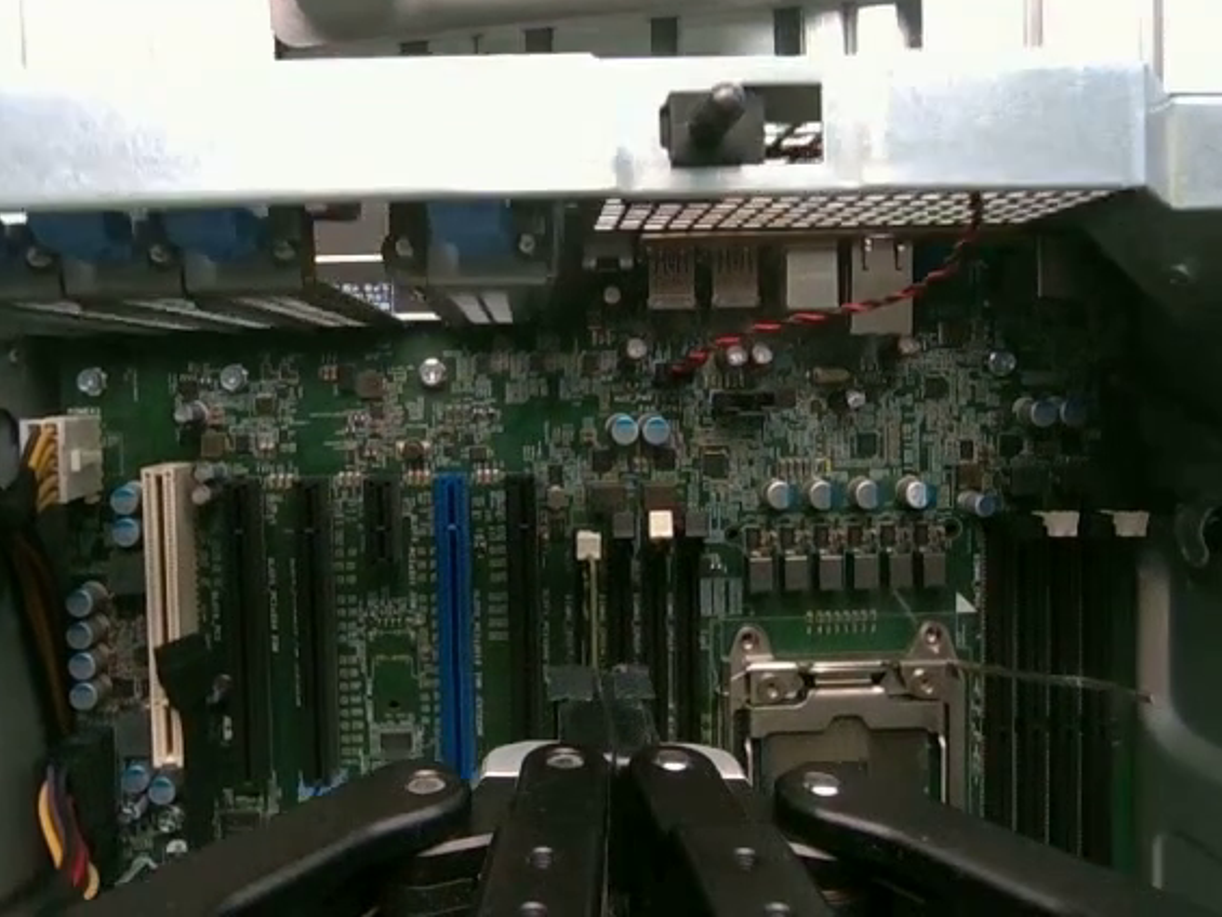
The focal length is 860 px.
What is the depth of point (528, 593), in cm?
24.8
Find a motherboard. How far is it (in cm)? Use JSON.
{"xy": [409, 526], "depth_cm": 25.4}
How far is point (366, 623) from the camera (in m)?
0.254
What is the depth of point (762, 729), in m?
0.251
